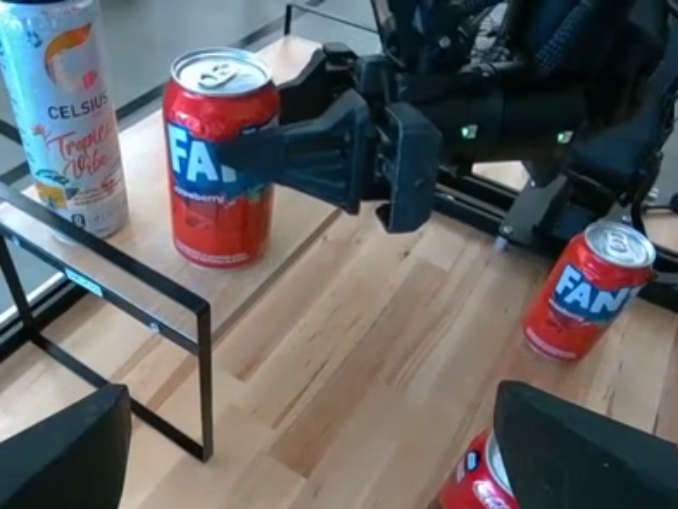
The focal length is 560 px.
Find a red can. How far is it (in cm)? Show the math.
Pixel: (207, 206)
Endpoints: (221, 47), (221, 268)
Apparent size = 268 - 47 = 221 px
True size ≈ 12.6 cm
Distance = focal length * true size / apparent size = 560 * 12.6 / 221 = 31.9 cm
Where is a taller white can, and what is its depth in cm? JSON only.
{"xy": [61, 113], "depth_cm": 30.5}
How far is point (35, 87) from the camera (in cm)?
29.4
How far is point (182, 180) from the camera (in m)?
0.311
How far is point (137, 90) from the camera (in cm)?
254.0
